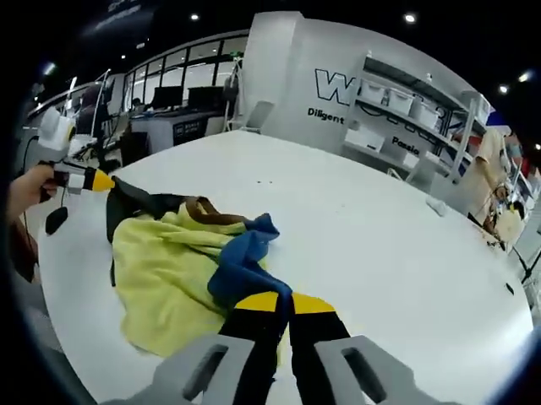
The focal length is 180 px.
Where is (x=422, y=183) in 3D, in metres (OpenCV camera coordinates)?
(1.525, -0.300, 1.455)

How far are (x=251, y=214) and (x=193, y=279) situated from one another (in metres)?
0.19

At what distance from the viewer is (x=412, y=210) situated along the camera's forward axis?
1.783ft

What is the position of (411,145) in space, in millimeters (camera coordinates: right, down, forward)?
(1903, -959, 1949)

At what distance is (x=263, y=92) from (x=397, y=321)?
2.60 m

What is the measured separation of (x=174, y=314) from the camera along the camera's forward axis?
163 mm

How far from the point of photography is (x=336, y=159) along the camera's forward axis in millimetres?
852

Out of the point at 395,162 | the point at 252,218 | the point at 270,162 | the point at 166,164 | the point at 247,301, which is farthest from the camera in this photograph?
the point at 395,162

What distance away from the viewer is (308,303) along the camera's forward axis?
0.09m

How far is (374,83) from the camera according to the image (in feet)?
4.51

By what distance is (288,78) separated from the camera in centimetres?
198.6

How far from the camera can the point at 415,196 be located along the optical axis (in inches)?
27.43

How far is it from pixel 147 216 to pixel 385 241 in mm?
491

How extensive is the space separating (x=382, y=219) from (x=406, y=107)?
5.907ft

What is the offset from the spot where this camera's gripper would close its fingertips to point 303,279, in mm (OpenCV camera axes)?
(24, 47, 123)

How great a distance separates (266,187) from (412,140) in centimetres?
262.1

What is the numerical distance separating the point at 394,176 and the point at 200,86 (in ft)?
12.71

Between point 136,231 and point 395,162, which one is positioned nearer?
point 136,231

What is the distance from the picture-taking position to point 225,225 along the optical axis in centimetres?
26.4

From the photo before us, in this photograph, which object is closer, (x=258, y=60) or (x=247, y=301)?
(x=247, y=301)

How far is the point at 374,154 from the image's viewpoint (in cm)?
171.3

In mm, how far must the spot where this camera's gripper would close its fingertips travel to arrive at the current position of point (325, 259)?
179

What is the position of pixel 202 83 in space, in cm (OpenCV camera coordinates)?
(-163.4, -268.9, 278.2)

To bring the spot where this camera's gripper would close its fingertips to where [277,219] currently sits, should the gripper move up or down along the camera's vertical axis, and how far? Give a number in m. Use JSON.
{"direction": "up", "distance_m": 0.038}

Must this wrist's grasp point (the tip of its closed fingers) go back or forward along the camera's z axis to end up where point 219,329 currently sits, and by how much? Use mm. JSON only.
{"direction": "forward", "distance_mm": 37}

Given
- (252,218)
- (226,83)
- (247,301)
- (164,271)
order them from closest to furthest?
1. (247,301)
2. (164,271)
3. (252,218)
4. (226,83)
